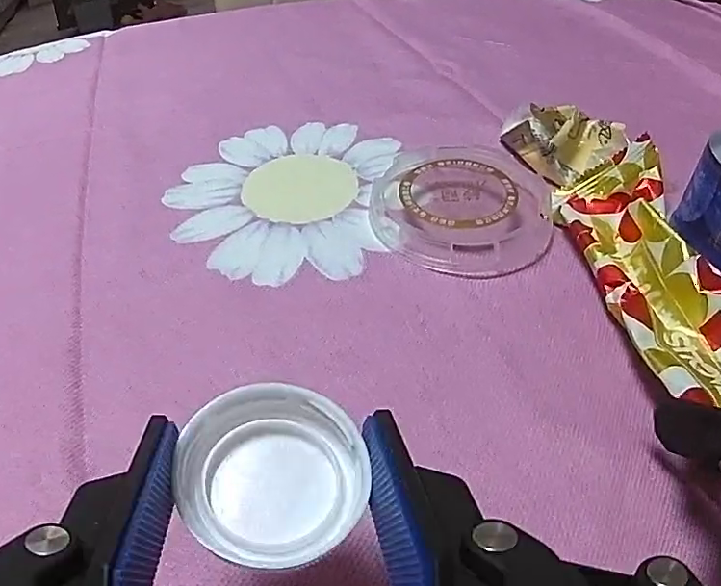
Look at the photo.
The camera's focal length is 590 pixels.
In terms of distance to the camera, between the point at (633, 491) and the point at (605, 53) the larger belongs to the point at (605, 53).
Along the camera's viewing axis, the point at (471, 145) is 33 cm out.
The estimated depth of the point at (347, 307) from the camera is 23 cm.
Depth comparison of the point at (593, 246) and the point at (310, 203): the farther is the point at (310, 203).
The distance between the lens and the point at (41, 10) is 322 cm.
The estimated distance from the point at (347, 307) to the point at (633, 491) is 13 cm.
